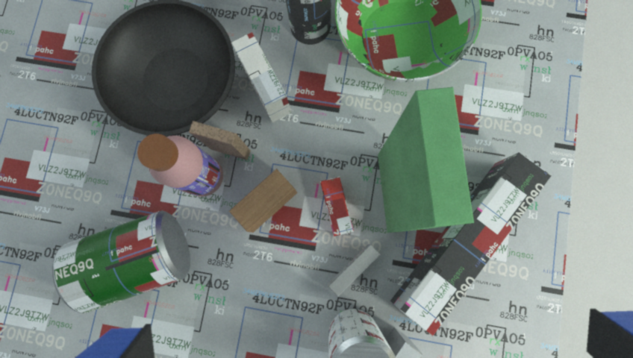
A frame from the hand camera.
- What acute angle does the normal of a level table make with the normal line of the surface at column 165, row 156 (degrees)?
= 0
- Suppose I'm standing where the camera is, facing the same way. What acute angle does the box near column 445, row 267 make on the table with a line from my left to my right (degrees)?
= 51
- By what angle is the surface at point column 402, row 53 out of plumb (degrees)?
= 90
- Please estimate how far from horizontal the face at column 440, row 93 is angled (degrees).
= 0
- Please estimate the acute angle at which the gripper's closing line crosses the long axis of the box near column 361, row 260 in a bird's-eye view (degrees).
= 42
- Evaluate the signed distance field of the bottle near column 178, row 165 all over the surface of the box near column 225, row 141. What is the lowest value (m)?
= 0.008
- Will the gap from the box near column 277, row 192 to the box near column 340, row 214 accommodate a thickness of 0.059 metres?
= no
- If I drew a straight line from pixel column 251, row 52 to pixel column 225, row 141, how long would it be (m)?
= 0.104
